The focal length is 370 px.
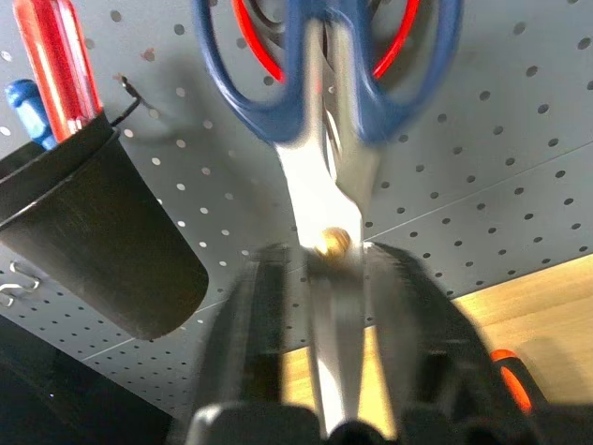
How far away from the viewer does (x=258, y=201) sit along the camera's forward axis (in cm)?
26.6

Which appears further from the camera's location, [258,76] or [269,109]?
[258,76]

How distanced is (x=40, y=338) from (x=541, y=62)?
544 millimetres

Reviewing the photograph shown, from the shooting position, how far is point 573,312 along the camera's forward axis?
255mm

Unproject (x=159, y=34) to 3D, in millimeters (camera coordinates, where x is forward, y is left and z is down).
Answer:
(198, 74, -102)

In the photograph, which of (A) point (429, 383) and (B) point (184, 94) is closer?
(A) point (429, 383)

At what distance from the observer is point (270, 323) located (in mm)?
73

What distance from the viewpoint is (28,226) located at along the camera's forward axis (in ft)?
0.519

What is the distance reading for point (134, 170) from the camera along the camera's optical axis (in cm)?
20.2

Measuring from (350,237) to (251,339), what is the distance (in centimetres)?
4.6

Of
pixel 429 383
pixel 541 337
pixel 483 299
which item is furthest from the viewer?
pixel 483 299

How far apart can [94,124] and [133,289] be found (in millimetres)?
89

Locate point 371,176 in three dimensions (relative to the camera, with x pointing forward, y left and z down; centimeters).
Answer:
(10.5, -2.1, -1.3)

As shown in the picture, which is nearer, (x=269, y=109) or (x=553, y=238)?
(x=269, y=109)

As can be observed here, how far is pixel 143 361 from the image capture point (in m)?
0.428

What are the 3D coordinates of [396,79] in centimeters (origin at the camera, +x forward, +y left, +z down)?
(20.1, -5.5, -7.8)

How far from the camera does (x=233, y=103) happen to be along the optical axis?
0.343ft

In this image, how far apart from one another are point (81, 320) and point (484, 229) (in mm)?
388

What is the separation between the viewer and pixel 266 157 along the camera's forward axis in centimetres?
24.1

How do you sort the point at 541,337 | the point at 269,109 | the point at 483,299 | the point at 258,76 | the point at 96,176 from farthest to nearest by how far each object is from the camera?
the point at 483,299
the point at 541,337
the point at 258,76
the point at 96,176
the point at 269,109

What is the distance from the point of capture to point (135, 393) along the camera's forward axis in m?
0.485

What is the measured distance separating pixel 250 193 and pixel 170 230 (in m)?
0.064

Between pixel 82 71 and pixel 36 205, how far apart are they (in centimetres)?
6.5
